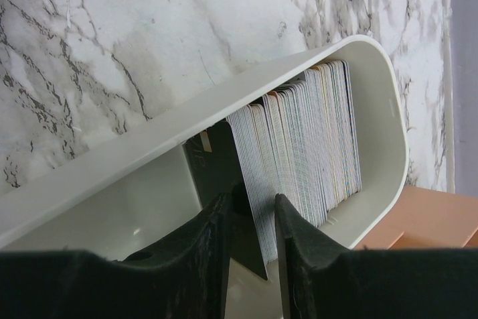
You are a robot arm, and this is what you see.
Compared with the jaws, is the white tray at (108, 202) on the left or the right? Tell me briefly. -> To center on the white tray at (108, 202), the arm must translate left.
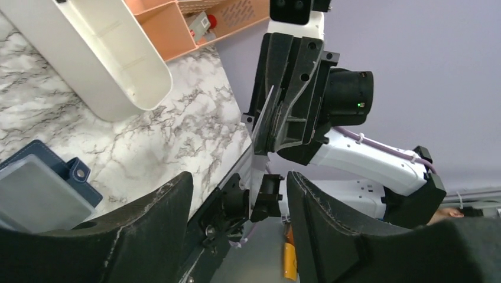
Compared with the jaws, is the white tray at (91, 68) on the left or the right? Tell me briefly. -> To center on the white tray at (91, 68), the arm must translate left.
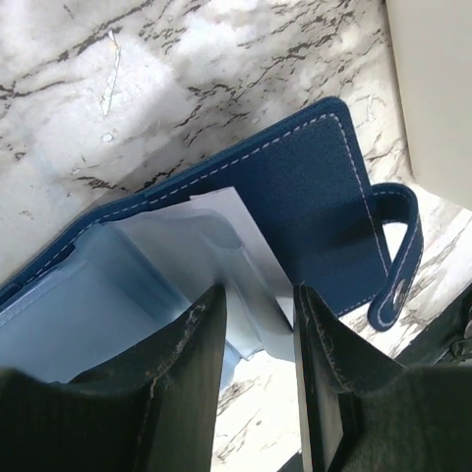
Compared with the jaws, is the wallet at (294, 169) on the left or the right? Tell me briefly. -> To center on the wallet at (294, 169), the arm must translate right.
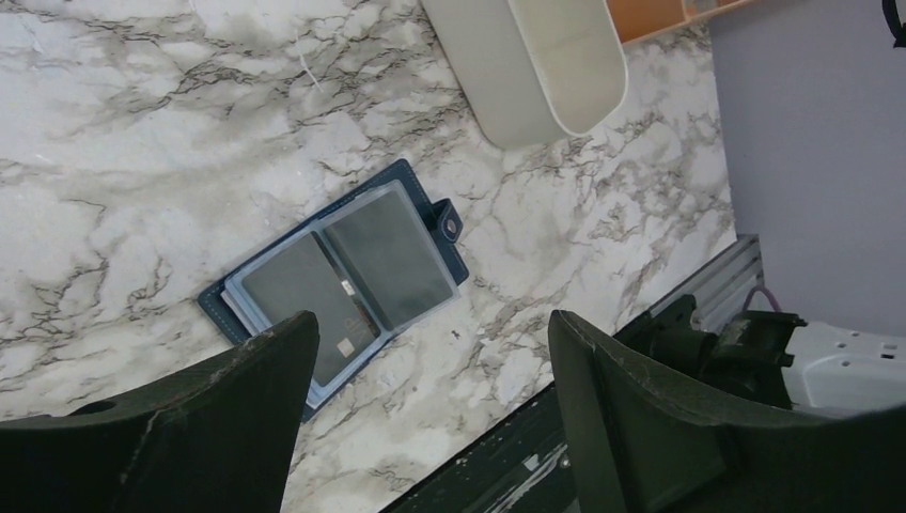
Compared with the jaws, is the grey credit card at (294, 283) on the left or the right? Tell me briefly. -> To center on the grey credit card at (294, 283), the arm must translate left.
